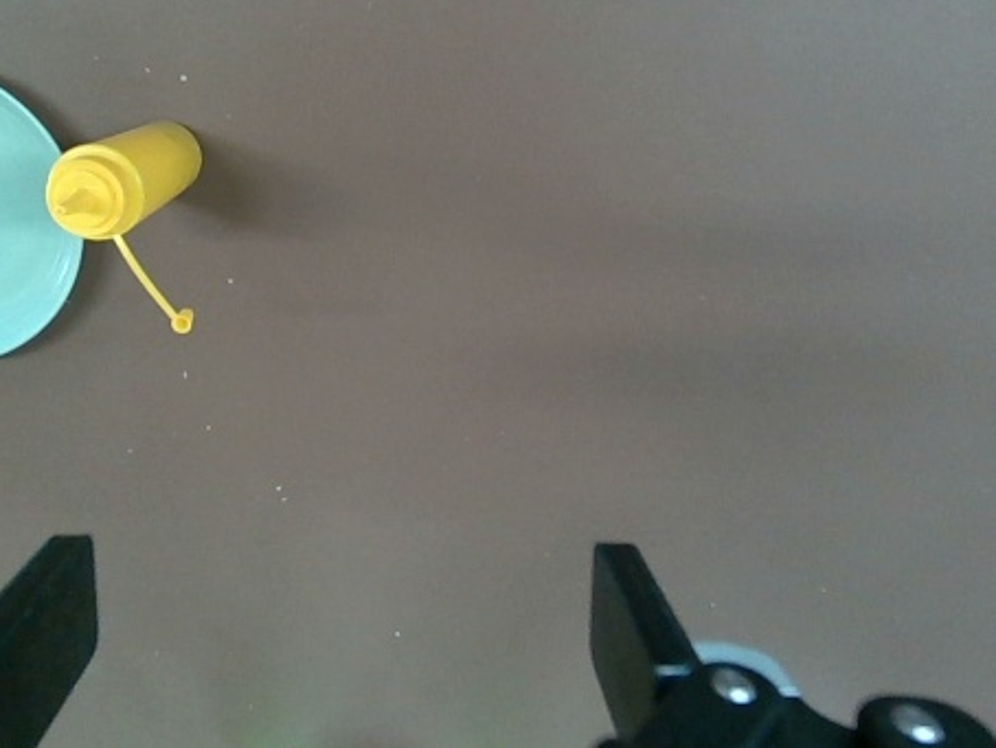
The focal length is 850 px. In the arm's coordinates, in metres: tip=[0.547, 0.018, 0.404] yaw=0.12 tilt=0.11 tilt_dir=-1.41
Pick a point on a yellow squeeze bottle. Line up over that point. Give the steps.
Yellow squeeze bottle: at (110, 183)
Going straight down, the gripper lands at: (380, 203)
Gap right in the picture ≈ -0.125 m
Gap up in the picture ≈ 0.038 m
Picture right, in the arm's axes = (cos(yaw), sin(yaw)) = (cos(0.12), sin(0.12)) = (0.993, 0.120)
Picture up, in the arm's axes = (-sin(yaw), cos(yaw)) = (-0.120, 0.993)
Move = gap right × picture right + gap up × picture up = -0.125 × (0.993, 0.120) + 0.038 × (-0.120, 0.993) = (-0.129, 0.023) m
New position = tip + move = (0.547, 0.018) + (-0.129, 0.023) = (0.418, 0.041) m
Length of the move = √((-0.129)² + 0.023²) = 0.131 m
Lined up already (within 0.02 m)? 0.131 ≥ 0.02, so no
